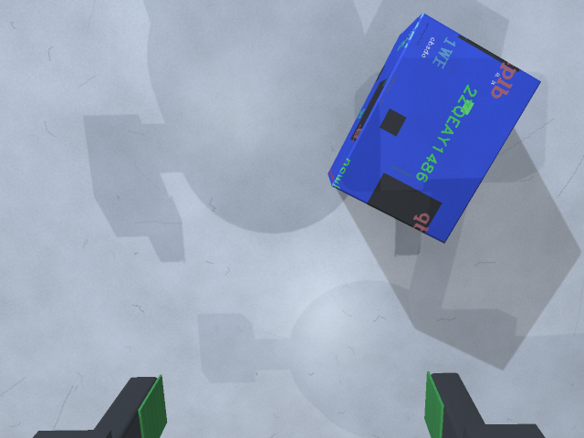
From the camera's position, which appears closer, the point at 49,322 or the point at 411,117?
the point at 411,117

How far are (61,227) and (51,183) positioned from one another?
0.075ft

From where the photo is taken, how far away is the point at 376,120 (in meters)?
0.164

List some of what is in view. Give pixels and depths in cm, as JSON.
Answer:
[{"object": "box", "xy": [431, 128], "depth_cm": 16.4}]

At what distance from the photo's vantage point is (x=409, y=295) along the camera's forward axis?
22.7 centimetres

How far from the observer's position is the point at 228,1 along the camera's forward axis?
199 mm

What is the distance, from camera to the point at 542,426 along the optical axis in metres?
0.242

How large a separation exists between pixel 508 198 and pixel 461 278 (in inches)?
1.93

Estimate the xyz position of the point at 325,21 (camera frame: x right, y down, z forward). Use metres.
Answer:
(0.016, -0.093, 0.199)

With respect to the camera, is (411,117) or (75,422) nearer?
(411,117)

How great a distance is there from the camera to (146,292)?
23.3cm

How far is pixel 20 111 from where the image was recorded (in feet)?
0.705

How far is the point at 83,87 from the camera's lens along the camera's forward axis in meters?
0.211

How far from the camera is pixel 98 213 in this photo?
0.225 m

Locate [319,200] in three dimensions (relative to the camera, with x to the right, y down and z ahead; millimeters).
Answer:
(15, -10, 218)

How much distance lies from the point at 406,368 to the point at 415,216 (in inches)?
4.27

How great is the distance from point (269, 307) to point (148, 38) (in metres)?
0.146
